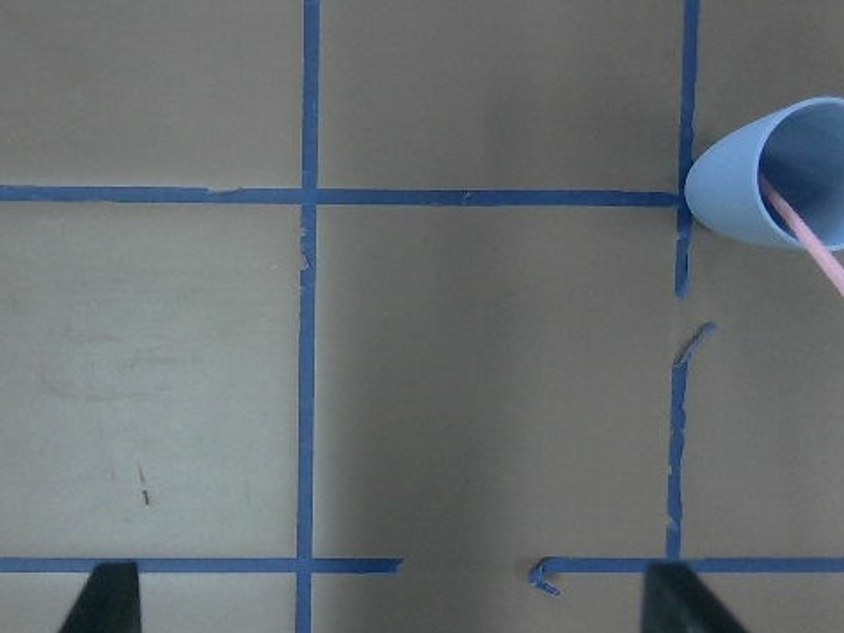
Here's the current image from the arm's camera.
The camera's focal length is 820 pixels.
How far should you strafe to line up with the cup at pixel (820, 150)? 26.9 centimeters right.
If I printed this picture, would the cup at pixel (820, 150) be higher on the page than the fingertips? Yes.
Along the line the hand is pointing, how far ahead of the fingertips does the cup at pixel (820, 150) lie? 31.4 centimeters.
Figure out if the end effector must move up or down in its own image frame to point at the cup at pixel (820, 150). Up.
